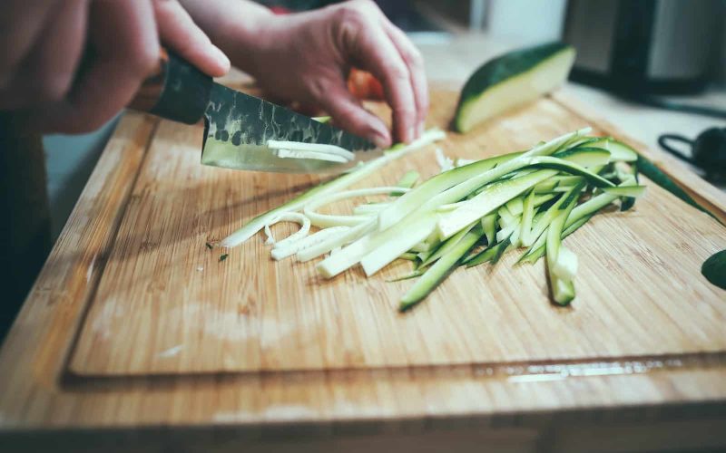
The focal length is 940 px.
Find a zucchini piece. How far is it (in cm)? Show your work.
Pixel: (330, 187)
Edges: (220, 243), (441, 130)
Apparent size = sqrt((441 - 220)^2 + (243 - 130)^2) = 248 px
Actual size: about 15.6 cm
Depth = focal length * actual size / apparent size = 940 * 15.6 / 248 = 59.1 cm
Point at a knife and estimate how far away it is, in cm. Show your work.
Pixel: (241, 121)
Edges: (142, 85), (376, 156)
Apparent size = sqrt((376 - 142)^2 + (156 - 85)^2) = 245 px
Actual size: about 13.9 cm
Depth = focal length * actual size / apparent size = 940 * 13.9 / 245 = 53.3 cm
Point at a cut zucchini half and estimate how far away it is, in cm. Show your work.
Pixel: (512, 82)
Edges: (454, 118), (573, 48)
Apparent size = sqrt((573 - 454)^2 + (118 - 48)^2) = 138 px
Actual size: about 10.7 cm
Depth = focal length * actual size / apparent size = 940 * 10.7 / 138 = 72.9 cm
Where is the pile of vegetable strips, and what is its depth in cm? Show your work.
Pixel: (462, 211)
Edges: (219, 244), (640, 186)
Apparent size = sqrt((640 - 219)^2 + (244 - 186)^2) = 425 px
Actual size: about 24.6 cm
Depth = focal length * actual size / apparent size = 940 * 24.6 / 425 = 54.4 cm
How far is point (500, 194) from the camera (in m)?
0.55
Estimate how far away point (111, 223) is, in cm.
54.1
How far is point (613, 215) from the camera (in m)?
0.56
